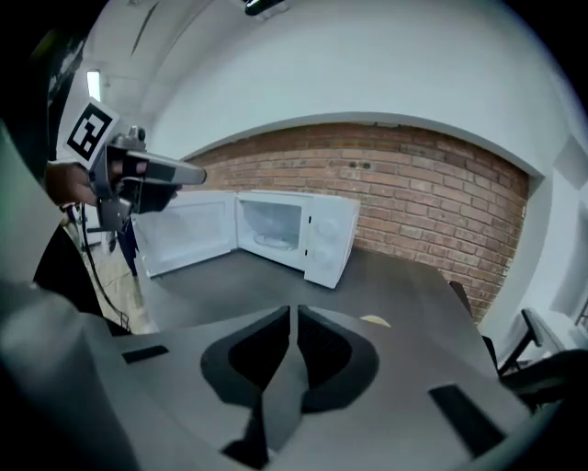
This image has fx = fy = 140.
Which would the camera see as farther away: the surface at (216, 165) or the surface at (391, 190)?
The surface at (216, 165)
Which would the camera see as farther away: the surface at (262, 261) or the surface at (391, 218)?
The surface at (391, 218)
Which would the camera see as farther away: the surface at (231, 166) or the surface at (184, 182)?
The surface at (231, 166)
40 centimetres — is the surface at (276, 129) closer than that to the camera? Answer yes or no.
No
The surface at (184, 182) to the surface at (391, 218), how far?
78.9 centimetres
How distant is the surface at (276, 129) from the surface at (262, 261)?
79.5 centimetres
